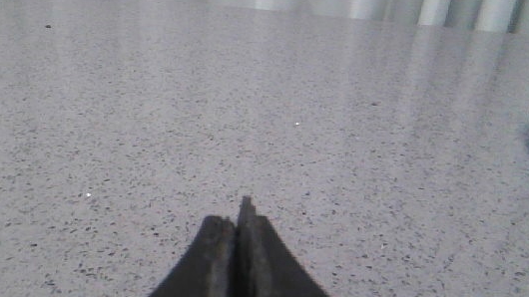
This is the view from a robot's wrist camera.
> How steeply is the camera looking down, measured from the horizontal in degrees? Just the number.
27
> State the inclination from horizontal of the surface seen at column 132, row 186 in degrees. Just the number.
0
